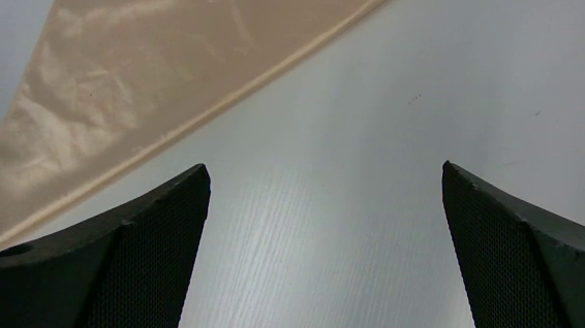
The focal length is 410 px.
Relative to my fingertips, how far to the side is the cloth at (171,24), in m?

Should be 0.18 metres to the left.

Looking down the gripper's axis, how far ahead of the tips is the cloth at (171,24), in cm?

Close to 30 centimetres.

